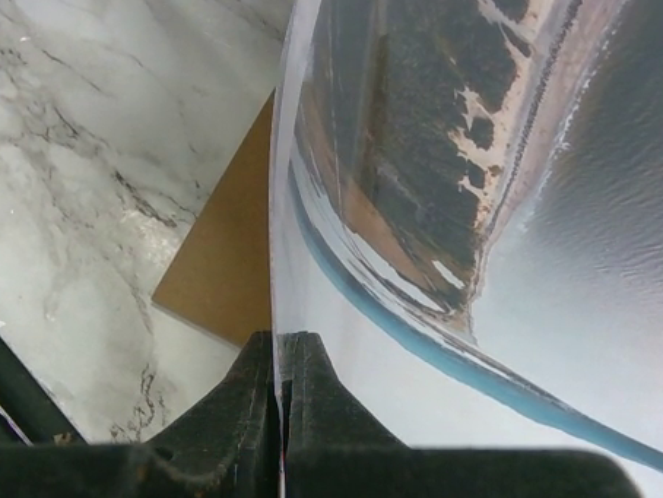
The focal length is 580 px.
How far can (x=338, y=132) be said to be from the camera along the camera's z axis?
0.801 feet

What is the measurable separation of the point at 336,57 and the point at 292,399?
0.191 m

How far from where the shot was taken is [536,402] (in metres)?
0.242

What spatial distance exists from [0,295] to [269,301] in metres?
0.094

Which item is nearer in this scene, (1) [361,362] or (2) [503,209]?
(1) [361,362]

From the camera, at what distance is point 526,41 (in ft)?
0.933

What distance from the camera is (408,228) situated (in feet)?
0.791

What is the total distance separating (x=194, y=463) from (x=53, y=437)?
0.486ft

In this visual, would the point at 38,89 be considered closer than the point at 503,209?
Yes

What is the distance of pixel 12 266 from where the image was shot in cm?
19.6

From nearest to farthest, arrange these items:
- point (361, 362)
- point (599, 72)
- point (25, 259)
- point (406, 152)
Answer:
point (25, 259)
point (361, 362)
point (406, 152)
point (599, 72)

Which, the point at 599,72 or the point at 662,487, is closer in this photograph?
the point at 662,487

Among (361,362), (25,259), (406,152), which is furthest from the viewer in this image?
(406,152)

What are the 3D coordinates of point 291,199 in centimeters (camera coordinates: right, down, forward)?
(-1.6, -2.0, 23.2)

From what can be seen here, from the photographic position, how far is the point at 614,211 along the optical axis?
0.278 meters

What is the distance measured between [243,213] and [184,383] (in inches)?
2.68

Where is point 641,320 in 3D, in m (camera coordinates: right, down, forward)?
(0.144, 0.033, 0.268)

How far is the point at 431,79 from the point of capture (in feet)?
0.859

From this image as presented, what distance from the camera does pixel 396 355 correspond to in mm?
227

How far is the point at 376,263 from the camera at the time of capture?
0.233m

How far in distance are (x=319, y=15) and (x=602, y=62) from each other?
148 mm

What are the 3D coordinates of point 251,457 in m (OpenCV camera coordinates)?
(-0.010, 0.026, 0.071)

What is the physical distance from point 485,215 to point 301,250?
0.085 meters
